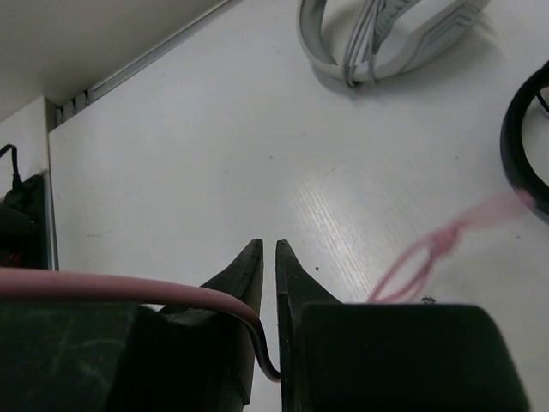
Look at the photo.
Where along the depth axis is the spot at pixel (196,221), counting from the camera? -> roughly 41.1 centimeters
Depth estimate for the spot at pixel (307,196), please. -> roughly 37.5 centimeters
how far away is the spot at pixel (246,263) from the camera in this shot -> roughly 11.5 centimeters
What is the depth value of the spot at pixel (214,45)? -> roughly 53.5 centimeters
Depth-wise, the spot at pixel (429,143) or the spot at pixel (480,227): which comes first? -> the spot at pixel (480,227)
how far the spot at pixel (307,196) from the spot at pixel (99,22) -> roughly 50.6 centimeters
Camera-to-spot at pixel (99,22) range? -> roughly 58.0 centimeters
